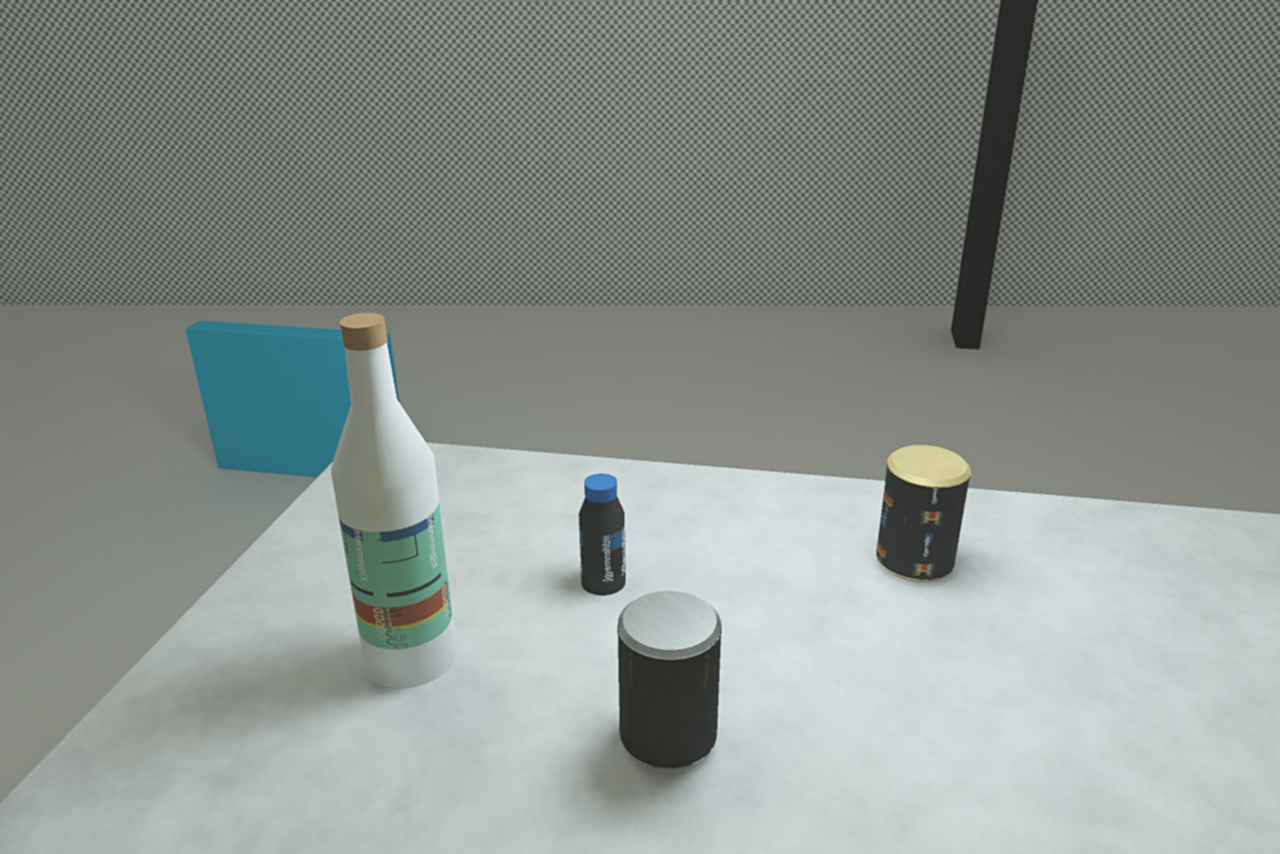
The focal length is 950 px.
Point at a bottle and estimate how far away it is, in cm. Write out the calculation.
Position in the image: (602, 536)
Edge pixels: (600, 473), (603, 595)
Apparent size = √((603 - 600)² + (595 - 473)²) = 122 px
Real size ≈ 11.6 cm
Depth = focal length × real size / apparent size = 950 × 11.6 / 122 = 90.3 cm
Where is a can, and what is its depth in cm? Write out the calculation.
Position in the image: (922, 512)
Edge pixels: (914, 580), (931, 446)
Apparent size = √((931 - 914)² + (580 - 446)²) = 135 px
Real size ≈ 12.6 cm
Depth = focal length × real size / apparent size = 950 × 12.6 / 135 = 88.7 cm
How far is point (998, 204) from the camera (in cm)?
292.2
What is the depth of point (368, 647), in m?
0.760
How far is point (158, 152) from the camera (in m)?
3.327
